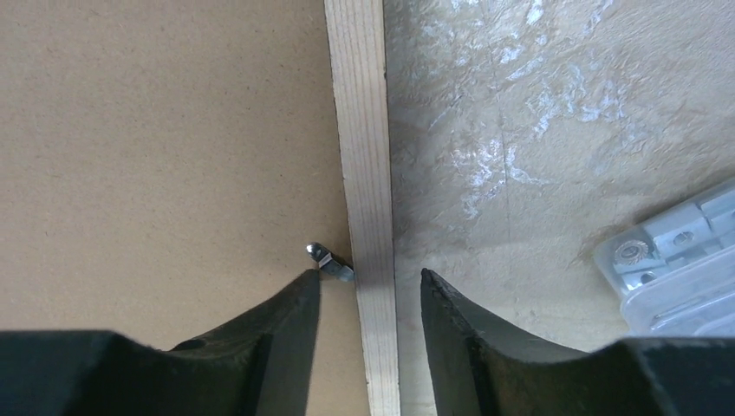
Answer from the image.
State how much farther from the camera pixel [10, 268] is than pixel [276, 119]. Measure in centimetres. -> 3.8 centimetres.
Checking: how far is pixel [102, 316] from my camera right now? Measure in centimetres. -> 18.1 centimetres.
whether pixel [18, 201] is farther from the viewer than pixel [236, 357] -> Yes.
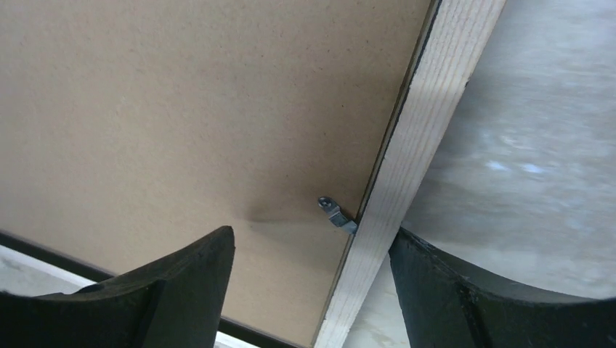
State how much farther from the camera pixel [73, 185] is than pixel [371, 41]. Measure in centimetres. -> 8.8 centimetres.
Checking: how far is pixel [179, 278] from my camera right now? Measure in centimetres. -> 8.8 centimetres.
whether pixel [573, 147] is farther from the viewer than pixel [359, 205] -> No.
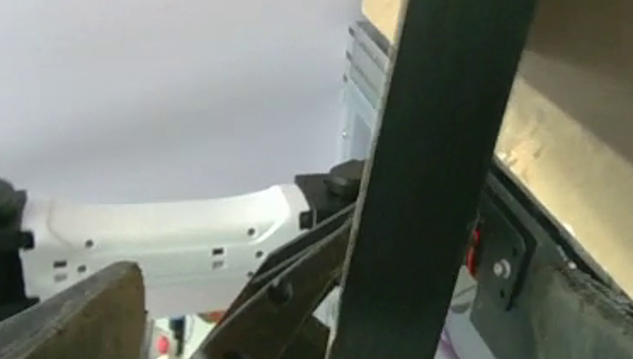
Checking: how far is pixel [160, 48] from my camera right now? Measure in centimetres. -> 77.6 centimetres.
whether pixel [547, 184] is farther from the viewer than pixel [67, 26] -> No.
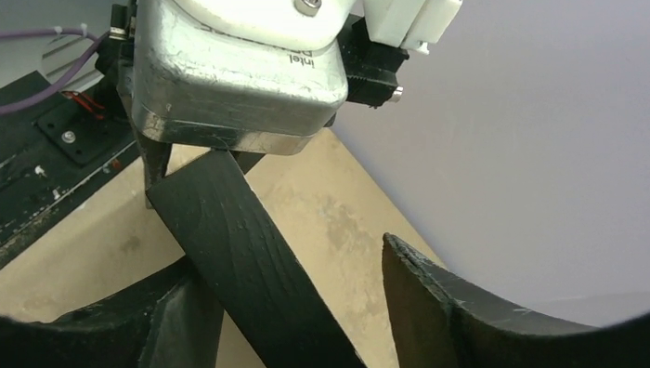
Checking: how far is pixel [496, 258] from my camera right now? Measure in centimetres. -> 80.8 centimetres.
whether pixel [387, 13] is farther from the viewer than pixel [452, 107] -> No.
